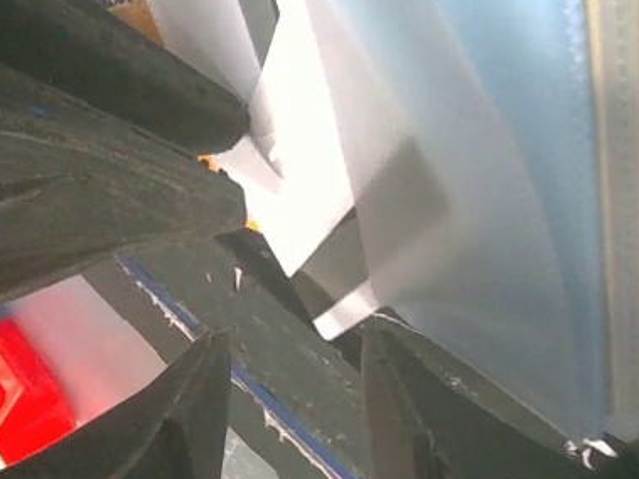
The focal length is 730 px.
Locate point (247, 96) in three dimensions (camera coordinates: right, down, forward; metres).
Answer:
(-0.016, -0.032, 0.163)

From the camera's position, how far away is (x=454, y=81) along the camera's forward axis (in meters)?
0.098

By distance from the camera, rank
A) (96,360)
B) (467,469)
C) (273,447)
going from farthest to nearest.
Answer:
(96,360)
(273,447)
(467,469)

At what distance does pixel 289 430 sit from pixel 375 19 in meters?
0.204

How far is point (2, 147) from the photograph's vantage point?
0.428 ft

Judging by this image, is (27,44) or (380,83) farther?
(27,44)

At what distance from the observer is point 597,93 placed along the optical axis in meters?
0.081

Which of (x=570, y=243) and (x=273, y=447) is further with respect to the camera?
(x=273, y=447)

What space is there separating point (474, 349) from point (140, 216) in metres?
0.071

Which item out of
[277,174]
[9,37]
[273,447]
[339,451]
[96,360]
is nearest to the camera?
[9,37]

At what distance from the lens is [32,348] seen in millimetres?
740

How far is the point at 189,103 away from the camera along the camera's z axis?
159 mm

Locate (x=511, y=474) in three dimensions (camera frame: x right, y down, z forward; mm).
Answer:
(19, 23, 73)

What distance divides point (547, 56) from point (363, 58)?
0.121ft

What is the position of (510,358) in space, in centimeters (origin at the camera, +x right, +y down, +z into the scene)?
(3.1, 1.9, 11.8)

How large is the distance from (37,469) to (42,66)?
0.310ft

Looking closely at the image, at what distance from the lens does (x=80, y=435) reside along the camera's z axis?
0.298ft

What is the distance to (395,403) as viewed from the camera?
103 mm

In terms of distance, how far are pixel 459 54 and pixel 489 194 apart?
20mm

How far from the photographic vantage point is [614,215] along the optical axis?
88mm

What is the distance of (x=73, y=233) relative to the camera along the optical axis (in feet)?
0.490

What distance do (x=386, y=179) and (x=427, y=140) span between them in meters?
0.017

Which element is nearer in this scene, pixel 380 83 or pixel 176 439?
pixel 176 439
